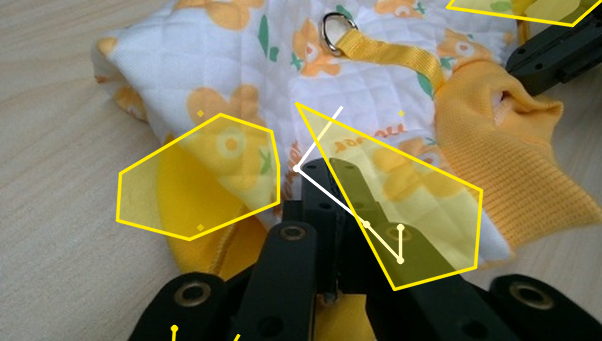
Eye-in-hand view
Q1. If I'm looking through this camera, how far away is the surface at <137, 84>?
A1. Around 7.9 centimeters.

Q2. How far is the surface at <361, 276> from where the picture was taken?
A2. Around 7.8 centimeters.

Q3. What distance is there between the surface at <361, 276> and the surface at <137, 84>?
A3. Around 7.5 centimeters.

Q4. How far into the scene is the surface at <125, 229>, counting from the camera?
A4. Around 10.5 centimeters.

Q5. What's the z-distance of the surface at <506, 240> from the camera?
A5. Around 8.9 centimeters.

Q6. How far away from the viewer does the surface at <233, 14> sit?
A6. Around 9.0 centimeters.

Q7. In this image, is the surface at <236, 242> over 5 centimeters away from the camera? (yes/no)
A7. Yes.

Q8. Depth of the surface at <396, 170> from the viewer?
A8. Around 9.9 centimeters.

